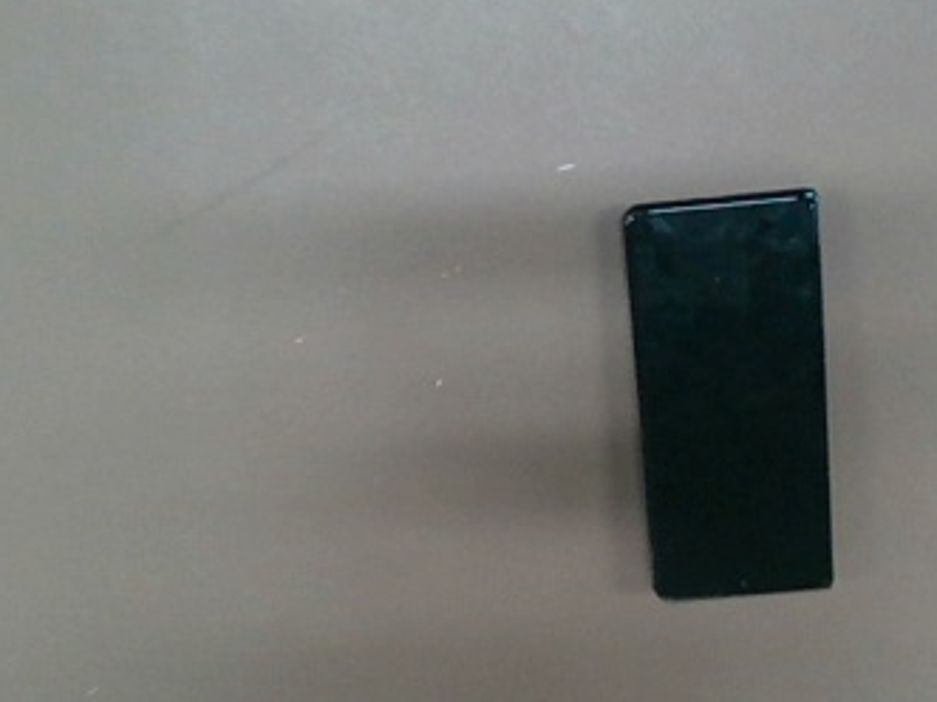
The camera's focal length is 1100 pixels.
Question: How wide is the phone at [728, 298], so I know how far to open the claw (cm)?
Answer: 7.0 cm or so.

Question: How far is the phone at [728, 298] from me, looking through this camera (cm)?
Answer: It's roughly 40.3 cm from the lens.

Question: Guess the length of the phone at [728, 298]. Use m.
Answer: It measures roughly 0.156 m.

